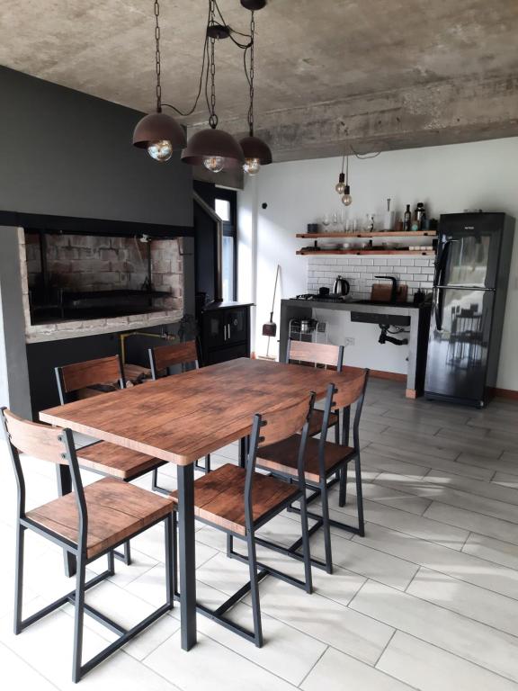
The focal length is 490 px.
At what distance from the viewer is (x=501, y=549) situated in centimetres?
248

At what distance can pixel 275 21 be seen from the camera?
2.73m

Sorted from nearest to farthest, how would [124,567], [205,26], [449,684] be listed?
1. [449,684]
2. [124,567]
3. [205,26]

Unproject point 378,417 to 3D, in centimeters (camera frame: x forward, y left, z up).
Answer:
(448, -109, -65)

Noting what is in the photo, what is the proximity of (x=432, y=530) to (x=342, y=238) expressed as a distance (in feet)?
13.5

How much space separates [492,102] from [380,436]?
2.68m

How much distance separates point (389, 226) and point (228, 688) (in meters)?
4.91

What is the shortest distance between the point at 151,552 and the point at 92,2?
282cm

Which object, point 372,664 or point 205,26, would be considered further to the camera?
point 205,26

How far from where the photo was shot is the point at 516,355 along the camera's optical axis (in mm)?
5082

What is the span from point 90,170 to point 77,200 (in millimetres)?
274

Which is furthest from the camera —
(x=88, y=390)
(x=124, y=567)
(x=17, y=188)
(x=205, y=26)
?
(x=88, y=390)

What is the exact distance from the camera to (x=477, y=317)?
4598 mm

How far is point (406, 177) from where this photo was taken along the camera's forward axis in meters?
5.47

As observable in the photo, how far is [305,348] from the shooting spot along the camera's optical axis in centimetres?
328

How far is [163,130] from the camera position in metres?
2.19

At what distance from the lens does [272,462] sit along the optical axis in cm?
235

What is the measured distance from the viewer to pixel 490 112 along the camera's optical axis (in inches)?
145

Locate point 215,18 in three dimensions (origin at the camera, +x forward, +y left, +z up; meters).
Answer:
(2.73, 0.24, 1.82)

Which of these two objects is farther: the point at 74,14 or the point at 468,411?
the point at 468,411

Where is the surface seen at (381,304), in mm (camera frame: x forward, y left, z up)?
(5270, -1317, 439)

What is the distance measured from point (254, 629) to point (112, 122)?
386 cm

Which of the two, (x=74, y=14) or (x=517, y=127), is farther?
(x=517, y=127)
